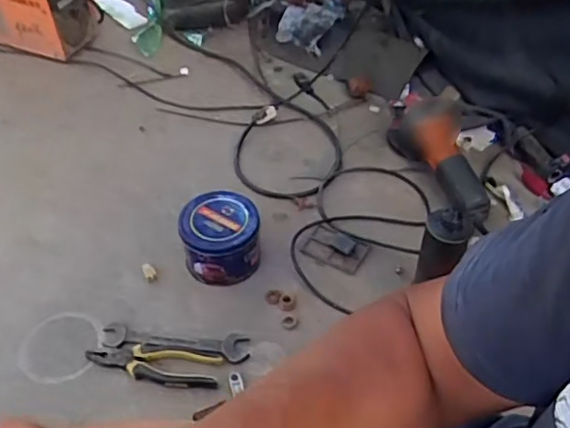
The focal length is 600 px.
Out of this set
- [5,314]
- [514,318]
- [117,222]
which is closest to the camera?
[514,318]

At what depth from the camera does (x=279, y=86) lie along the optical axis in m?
1.132

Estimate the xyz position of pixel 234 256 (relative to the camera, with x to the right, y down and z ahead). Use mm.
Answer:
(-74, 63, 887)

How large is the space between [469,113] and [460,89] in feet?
0.161

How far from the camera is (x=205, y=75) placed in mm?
1148

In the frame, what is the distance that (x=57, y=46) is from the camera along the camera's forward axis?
1174 millimetres

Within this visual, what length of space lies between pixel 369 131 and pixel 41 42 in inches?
26.06

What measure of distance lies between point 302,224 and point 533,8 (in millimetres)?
469

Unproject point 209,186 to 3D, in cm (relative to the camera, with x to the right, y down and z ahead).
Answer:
(-12.8, -4.6, 102.7)

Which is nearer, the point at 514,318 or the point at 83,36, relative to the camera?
the point at 514,318

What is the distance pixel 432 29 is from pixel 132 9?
0.599 metres

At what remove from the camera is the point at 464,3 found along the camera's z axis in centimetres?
95.2

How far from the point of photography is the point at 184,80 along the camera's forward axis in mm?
1150

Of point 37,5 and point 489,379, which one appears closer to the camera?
point 489,379

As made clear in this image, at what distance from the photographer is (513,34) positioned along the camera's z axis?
37.48 inches

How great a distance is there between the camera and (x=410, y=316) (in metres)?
0.400

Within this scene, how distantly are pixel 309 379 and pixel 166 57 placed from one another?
38.71 inches

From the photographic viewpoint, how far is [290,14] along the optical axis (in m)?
1.108

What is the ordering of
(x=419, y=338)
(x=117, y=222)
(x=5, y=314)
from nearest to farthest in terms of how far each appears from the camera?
1. (x=419, y=338)
2. (x=5, y=314)
3. (x=117, y=222)

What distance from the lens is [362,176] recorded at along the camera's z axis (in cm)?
101.3

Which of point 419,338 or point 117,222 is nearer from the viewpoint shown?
point 419,338

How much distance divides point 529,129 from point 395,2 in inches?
12.18

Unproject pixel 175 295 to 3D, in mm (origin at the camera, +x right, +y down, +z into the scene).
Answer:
(-166, 124, 917)
